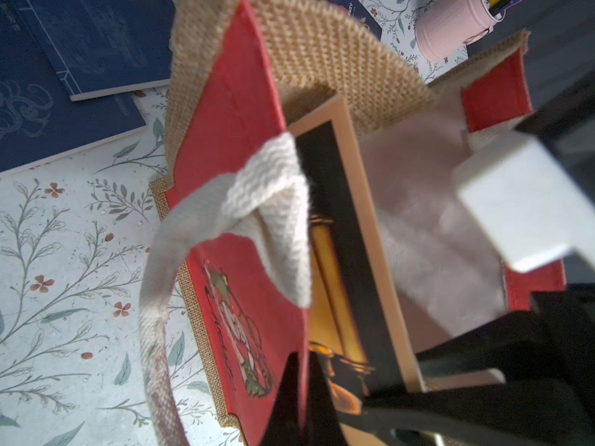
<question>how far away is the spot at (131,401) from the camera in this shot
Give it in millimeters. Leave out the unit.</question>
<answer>237</answer>
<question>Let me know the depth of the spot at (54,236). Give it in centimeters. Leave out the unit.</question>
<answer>22.0</answer>
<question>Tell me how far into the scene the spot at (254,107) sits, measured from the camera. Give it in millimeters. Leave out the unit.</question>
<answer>66</answer>
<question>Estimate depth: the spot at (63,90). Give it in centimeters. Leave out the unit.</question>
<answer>22.3</answer>
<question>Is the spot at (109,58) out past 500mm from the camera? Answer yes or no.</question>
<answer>no</answer>
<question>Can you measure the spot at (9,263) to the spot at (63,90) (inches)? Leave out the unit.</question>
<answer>5.7</answer>
